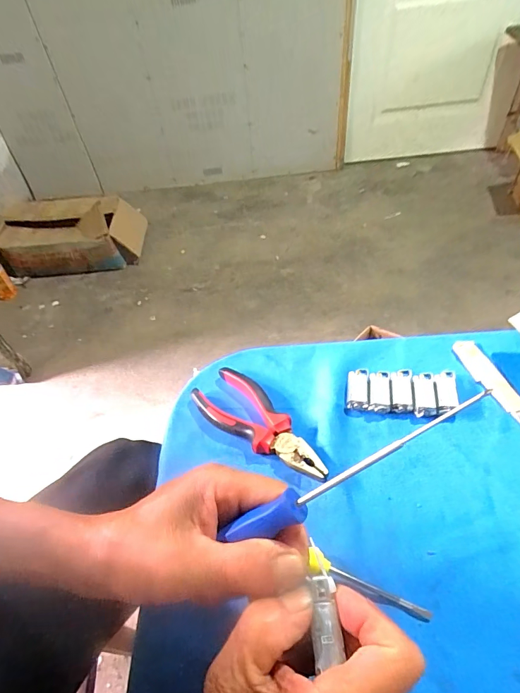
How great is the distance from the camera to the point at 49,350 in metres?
1.422

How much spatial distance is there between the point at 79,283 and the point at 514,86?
6.467 feet

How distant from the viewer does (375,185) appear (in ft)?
6.330

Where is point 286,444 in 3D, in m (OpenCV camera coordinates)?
(0.024, 0.090, 0.337)

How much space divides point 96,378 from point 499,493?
4.113ft

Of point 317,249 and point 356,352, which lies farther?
point 317,249

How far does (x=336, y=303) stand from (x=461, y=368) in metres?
1.061

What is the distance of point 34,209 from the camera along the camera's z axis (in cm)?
182.8

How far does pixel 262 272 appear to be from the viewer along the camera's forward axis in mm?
1617

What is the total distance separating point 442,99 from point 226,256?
1.193 meters

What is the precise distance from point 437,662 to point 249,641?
155 millimetres

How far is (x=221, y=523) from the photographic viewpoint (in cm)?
21.0

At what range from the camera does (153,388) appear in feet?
4.037

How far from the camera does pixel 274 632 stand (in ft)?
0.537

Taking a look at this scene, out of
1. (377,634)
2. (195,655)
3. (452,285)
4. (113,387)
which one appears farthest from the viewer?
(452,285)

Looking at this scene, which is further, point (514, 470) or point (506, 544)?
point (514, 470)

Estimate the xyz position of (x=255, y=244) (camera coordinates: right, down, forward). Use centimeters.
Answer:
(-2.1, -40.6, 179.7)

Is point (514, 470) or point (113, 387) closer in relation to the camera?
point (514, 470)

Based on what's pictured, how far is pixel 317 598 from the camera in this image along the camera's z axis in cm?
18.0

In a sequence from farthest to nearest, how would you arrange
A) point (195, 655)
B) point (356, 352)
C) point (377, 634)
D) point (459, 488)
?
point (356, 352)
point (459, 488)
point (195, 655)
point (377, 634)

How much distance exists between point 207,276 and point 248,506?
5.047 ft

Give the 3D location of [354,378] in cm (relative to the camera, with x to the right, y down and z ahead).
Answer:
(9.4, 3.6, 39.2)

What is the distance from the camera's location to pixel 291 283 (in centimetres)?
160.8
